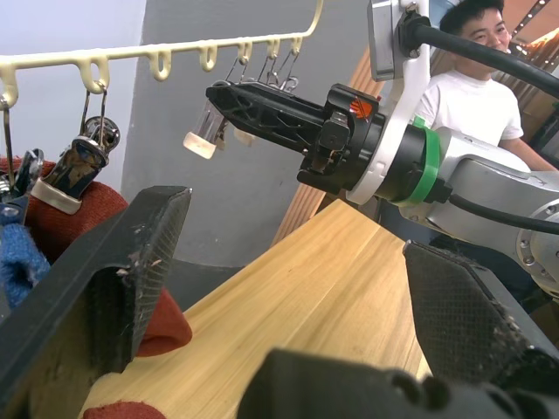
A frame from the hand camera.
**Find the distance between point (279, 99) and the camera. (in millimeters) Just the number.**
178

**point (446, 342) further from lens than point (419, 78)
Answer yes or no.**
no

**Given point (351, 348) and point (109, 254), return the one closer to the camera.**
point (109, 254)

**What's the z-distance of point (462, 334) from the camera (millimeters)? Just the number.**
74

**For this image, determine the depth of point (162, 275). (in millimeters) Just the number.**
79

